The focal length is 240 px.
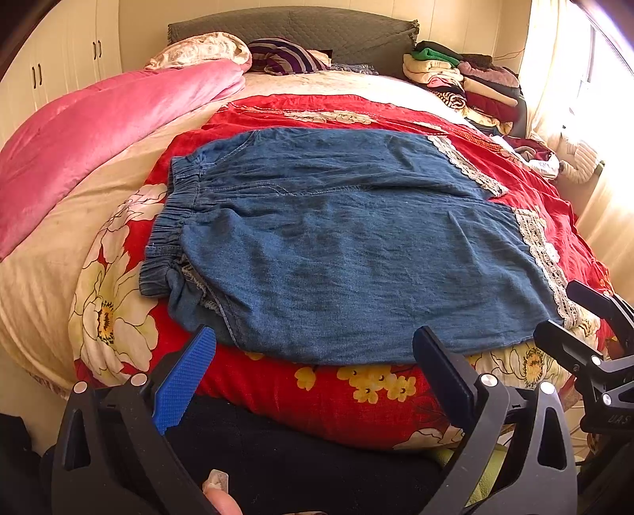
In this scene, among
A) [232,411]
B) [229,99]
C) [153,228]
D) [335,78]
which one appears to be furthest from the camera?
[335,78]

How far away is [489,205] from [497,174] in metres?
0.204

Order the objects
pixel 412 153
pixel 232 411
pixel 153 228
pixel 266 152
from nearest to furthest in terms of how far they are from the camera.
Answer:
1. pixel 232 411
2. pixel 153 228
3. pixel 266 152
4. pixel 412 153

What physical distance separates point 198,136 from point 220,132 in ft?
0.123

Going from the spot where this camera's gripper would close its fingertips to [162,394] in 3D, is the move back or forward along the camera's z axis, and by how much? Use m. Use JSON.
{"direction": "back", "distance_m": 0.071}

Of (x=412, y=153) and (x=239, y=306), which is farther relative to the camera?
(x=412, y=153)

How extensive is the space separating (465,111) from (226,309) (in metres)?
1.895

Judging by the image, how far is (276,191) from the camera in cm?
25.4

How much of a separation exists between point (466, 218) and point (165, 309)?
1.084 feet

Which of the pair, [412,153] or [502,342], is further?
[412,153]

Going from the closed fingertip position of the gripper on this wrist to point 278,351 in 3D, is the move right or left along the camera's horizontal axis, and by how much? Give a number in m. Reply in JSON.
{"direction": "left", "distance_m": 0.025}

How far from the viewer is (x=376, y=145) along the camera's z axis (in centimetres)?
35.7

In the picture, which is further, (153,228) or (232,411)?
(153,228)

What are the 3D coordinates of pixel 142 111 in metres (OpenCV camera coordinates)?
(-0.438, -0.381, 0.411)

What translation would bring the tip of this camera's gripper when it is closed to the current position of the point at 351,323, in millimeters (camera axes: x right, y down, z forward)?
(26, 10, 41)

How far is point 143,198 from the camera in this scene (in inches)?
9.65

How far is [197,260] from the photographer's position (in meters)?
0.168

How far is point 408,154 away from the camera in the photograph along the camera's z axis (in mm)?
358

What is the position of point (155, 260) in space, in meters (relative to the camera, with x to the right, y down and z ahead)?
(-0.133, -0.001, 0.173)

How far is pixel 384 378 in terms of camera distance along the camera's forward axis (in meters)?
0.162

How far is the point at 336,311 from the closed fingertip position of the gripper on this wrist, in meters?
0.047

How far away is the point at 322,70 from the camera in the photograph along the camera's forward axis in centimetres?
126.2

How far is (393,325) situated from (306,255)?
0.293 ft

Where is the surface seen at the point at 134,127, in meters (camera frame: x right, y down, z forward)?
(-0.444, -0.329, 0.408)

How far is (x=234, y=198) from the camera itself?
23.8cm

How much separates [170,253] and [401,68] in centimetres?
225.4

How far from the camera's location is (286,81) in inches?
37.20
